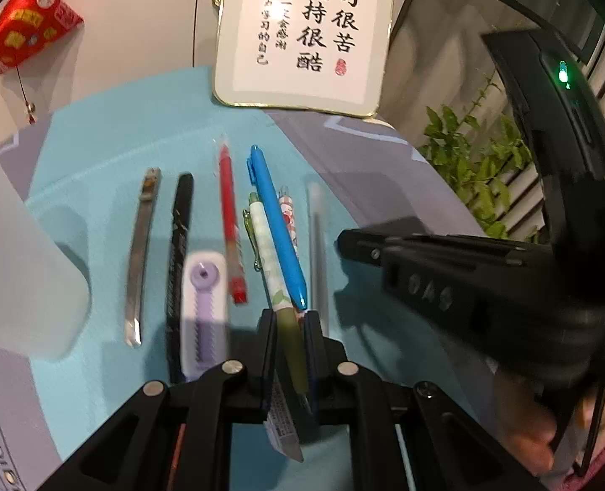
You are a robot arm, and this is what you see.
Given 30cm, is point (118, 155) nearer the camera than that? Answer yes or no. Yes
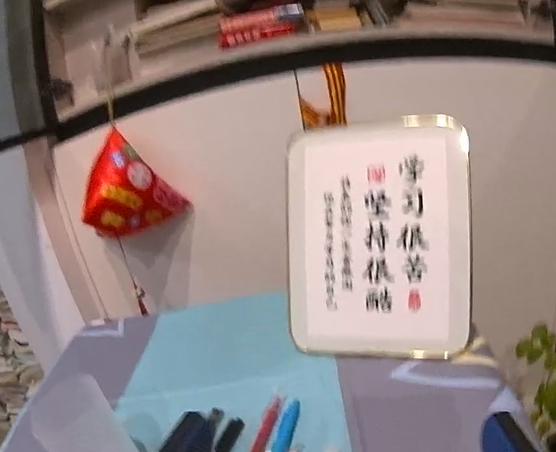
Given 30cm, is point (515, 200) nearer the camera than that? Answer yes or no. No
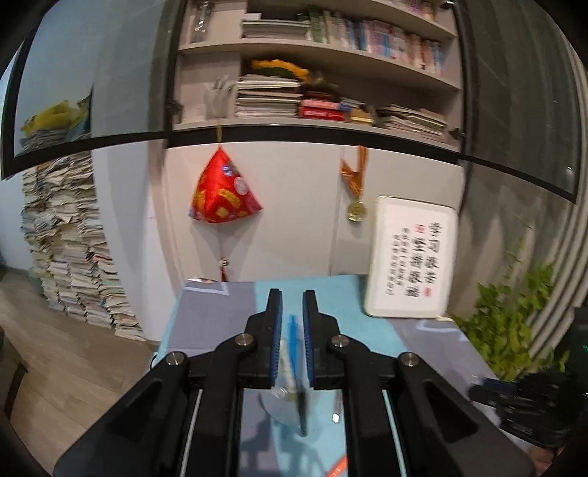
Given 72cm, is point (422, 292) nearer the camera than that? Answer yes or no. Yes
